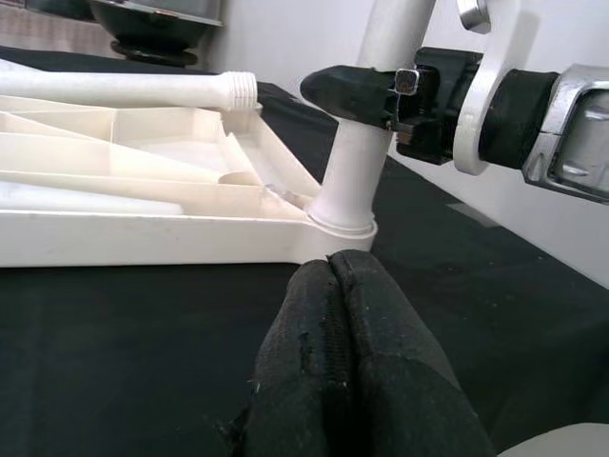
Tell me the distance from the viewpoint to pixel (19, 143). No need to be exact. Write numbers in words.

Eleven inches

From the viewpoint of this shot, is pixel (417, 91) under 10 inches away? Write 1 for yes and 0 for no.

1

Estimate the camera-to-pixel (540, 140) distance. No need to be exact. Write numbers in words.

Seven inches

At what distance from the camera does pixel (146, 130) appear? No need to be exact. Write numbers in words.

Sixteen inches

